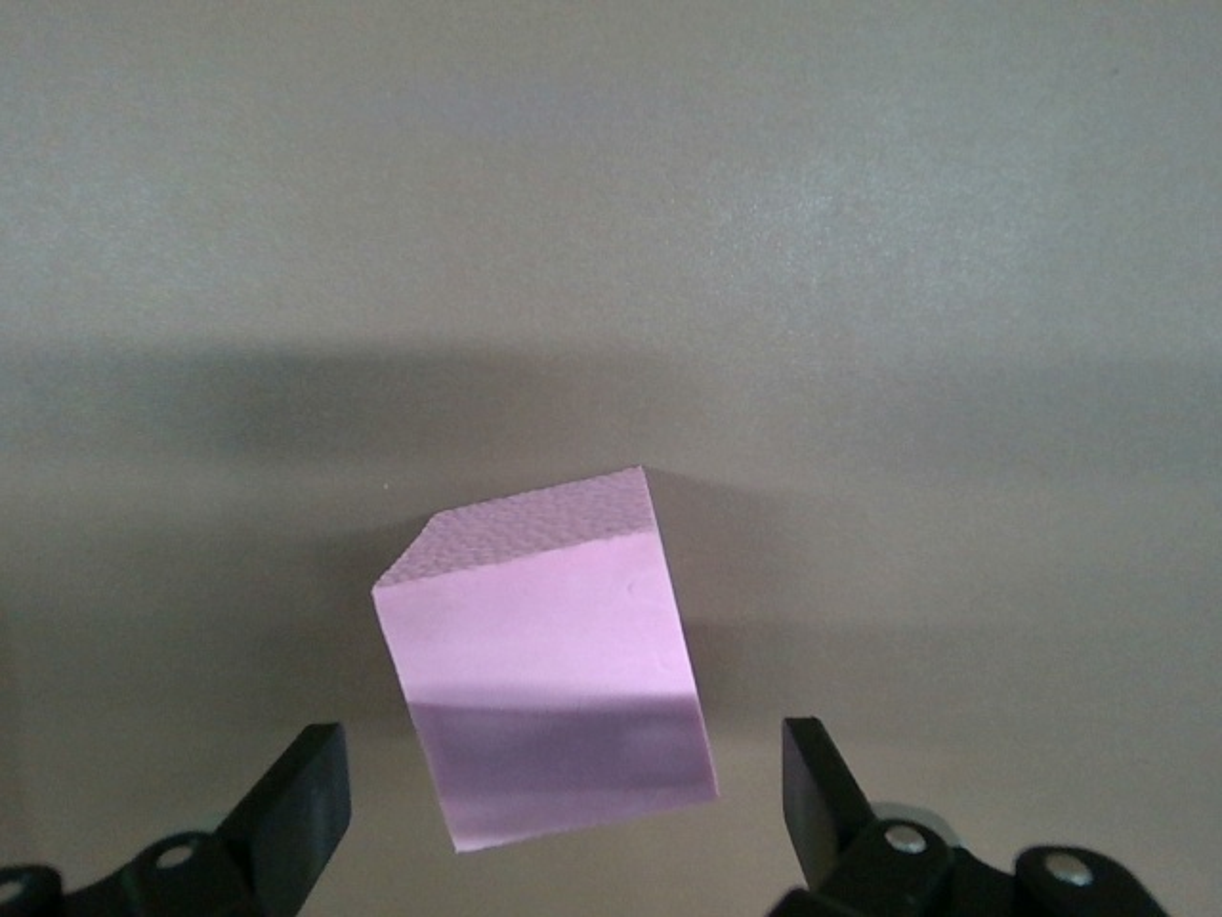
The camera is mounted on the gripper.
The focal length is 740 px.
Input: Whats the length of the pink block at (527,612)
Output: 0.080 m.
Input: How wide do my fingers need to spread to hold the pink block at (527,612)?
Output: 0.056 m.
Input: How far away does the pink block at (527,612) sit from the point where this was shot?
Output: 0.145 m.
